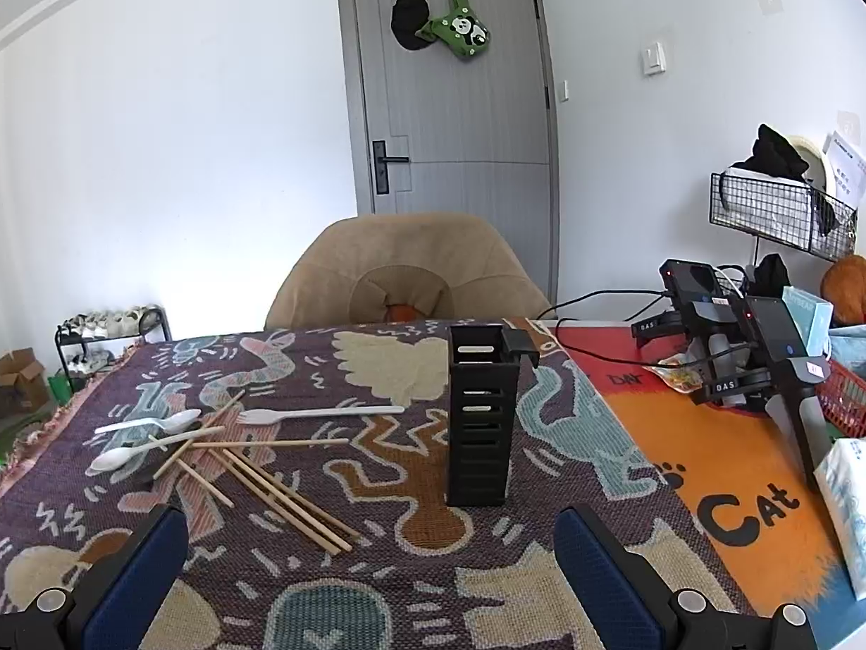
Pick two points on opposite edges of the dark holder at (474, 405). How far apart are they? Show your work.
True size ≈ 14.0 cm
Opposite edges: (491, 505), (493, 325)
Apparent size = √((493 − 491)² + (505 − 325)²) = 180 px
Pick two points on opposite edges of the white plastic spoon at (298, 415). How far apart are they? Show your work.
True size ≈ 17.8 cm
Opposite edges: (238, 417), (400, 412)
Apparent size = √((400 − 238)² + (417 − 412)²) = 162 px
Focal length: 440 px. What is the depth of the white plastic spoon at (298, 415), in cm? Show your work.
Distance from the camera = focal length × true size / apparent size = 440 × 17.8 / 162 = 48.3 cm
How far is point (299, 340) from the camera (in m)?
0.673
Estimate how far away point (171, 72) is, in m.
1.448
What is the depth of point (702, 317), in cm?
40.5
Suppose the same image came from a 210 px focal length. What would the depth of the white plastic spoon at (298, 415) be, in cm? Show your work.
Distance from the camera = focal length × true size / apparent size = 210 × 17.8 / 162 = 23.1 cm
